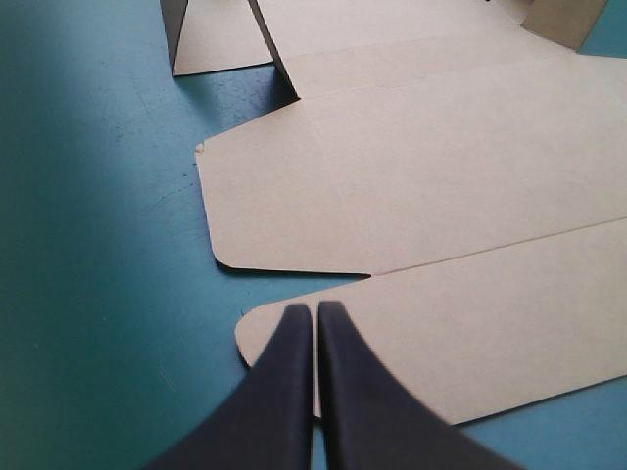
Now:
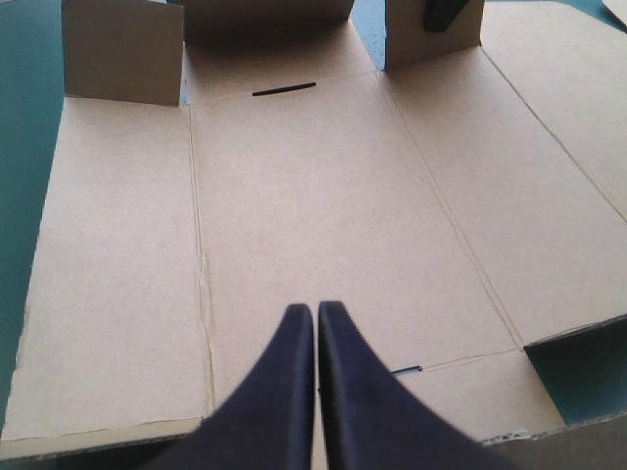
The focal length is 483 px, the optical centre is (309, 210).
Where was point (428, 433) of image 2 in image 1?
on the gripper
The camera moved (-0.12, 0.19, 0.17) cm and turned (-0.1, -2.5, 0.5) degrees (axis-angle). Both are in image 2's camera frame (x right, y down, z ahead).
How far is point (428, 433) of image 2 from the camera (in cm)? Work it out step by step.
Match in image 1: it moves with the camera, so can't triangulate
Depth by eye ~ 6.6 cm
